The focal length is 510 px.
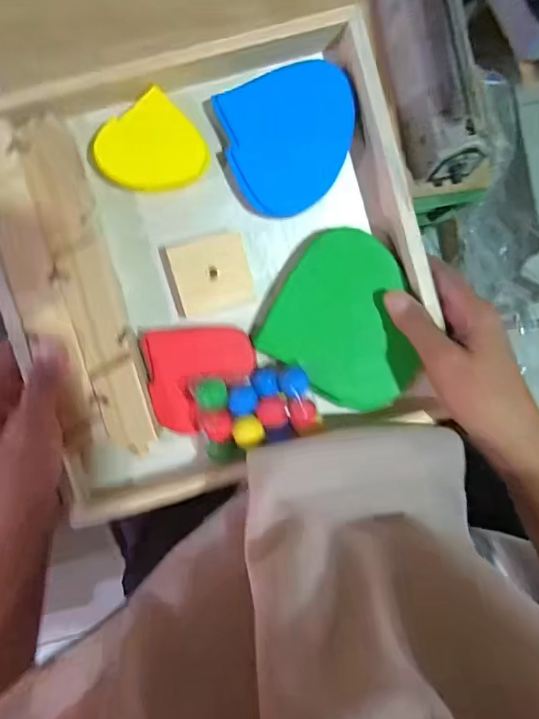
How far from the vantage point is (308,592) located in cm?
23.0

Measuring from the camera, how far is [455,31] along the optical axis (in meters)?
0.591

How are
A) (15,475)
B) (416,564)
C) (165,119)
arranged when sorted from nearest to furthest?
(416,564) < (15,475) < (165,119)

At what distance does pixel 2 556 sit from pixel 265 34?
1.202 feet

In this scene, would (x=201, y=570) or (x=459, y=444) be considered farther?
(x=459, y=444)

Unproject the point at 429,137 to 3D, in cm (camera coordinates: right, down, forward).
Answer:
(19.5, -26.9, 61.4)

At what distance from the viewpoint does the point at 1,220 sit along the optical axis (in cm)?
31.0

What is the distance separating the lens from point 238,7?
0.695 meters

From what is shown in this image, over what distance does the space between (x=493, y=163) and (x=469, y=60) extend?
0.123m

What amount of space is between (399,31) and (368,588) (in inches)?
26.31

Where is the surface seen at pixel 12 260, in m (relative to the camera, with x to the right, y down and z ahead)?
(-0.159, -0.061, 0.313)

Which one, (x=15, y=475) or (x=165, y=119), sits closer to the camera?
(x=15, y=475)

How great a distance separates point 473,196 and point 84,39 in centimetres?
56.1

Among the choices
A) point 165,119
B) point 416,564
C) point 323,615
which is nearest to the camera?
point 323,615

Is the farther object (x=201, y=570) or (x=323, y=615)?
(x=201, y=570)

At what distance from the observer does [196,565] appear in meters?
0.273

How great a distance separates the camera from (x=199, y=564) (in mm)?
274

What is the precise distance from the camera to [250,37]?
1.082 ft

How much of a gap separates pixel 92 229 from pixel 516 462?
29.5 centimetres

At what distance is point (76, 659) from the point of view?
25.5cm

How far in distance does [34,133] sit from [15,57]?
1.468 ft

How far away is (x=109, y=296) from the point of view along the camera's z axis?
0.328 metres

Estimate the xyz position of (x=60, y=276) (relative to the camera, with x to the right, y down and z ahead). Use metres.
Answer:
(-0.130, -0.051, 0.314)
